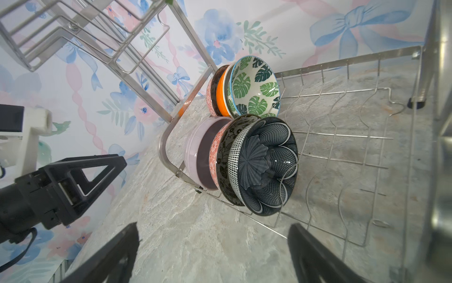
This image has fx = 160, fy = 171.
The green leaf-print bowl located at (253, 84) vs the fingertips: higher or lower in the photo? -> higher
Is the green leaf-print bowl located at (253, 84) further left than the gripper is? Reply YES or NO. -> NO
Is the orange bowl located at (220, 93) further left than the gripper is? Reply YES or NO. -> NO
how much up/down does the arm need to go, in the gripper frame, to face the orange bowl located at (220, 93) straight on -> 3.3 cm up
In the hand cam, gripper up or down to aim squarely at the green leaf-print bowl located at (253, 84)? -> up
